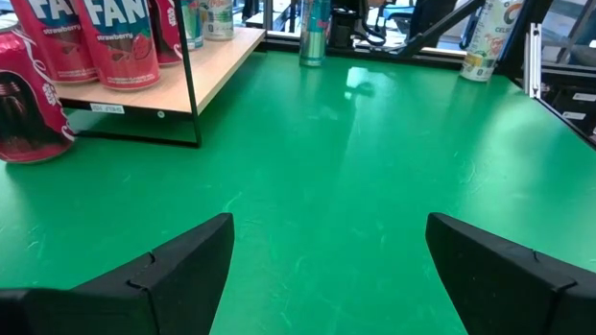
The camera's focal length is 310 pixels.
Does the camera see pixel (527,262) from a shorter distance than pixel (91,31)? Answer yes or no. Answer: Yes
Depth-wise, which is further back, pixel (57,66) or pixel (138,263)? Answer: Pixel (57,66)
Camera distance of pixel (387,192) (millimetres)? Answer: 324mm
